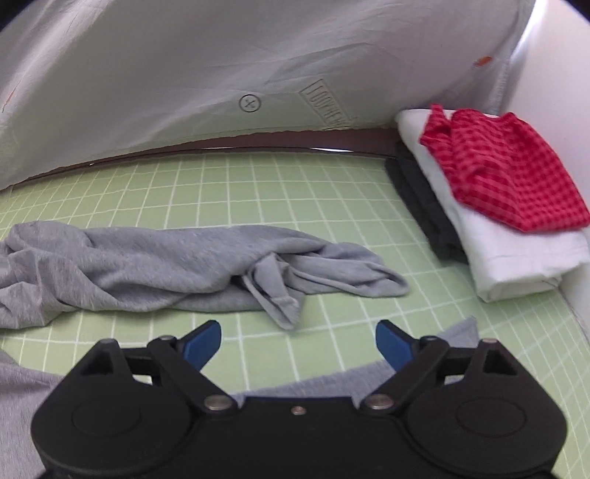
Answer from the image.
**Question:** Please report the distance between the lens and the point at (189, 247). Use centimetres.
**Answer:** Its depth is about 22.7 cm.

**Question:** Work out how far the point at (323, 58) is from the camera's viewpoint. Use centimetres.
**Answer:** Looks like 30.6 cm.

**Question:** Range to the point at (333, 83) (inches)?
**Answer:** It's roughly 13.2 in from the lens.

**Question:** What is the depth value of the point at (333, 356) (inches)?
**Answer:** That's 8.4 in.

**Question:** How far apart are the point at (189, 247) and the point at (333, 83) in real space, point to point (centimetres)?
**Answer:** It's about 30.0 cm.

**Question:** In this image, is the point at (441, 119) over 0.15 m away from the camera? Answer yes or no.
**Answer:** yes

